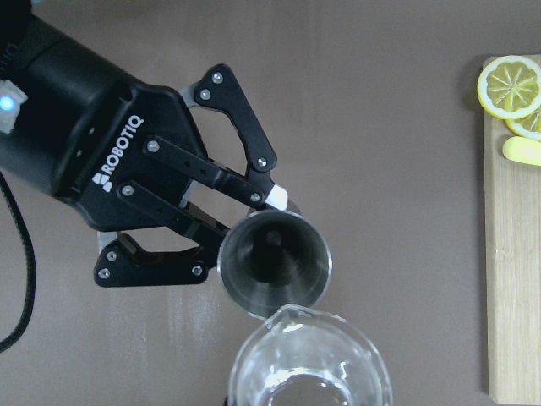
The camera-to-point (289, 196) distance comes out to 39.9 centimeters.
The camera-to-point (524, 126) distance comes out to 35.2 centimeters.
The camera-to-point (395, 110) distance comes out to 38.7 centimeters.
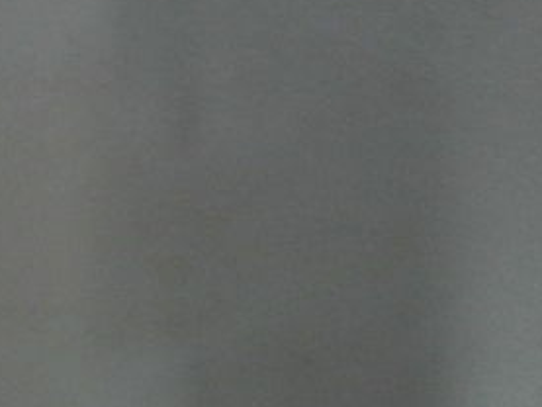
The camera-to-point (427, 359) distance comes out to 31.0 centimeters.
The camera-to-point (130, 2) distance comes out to 31.1 centimeters.
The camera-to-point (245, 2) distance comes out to 30.5 centimeters.
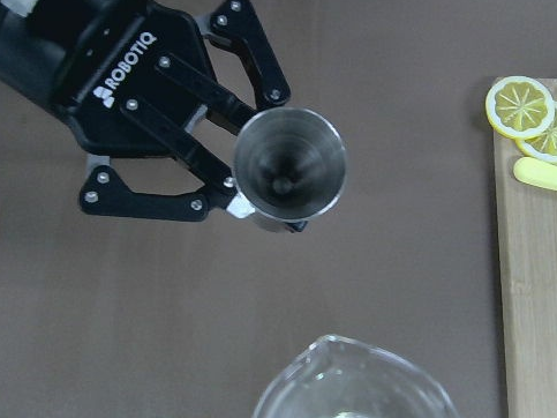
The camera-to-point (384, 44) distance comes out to 49.0 centimeters.
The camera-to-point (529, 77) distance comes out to 45.5 centimeters.
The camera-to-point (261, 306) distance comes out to 44.7 centimeters.
